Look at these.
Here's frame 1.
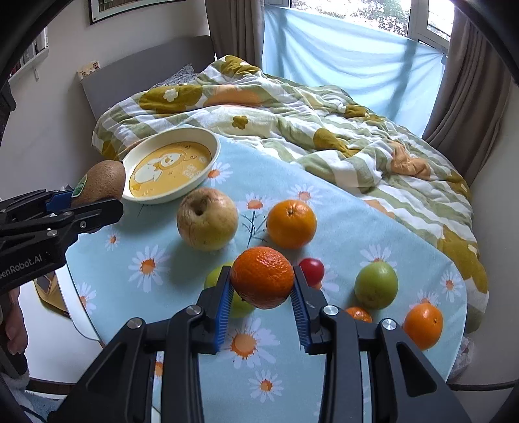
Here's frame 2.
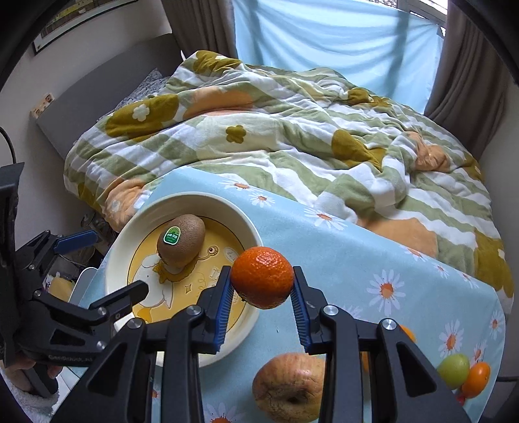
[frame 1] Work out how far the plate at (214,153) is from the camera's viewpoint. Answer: 0.314 m.
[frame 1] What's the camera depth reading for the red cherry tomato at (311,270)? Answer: 0.199 m.
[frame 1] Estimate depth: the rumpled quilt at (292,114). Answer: 0.766 m.
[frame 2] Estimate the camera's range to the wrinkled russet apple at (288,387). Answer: 0.105 m.
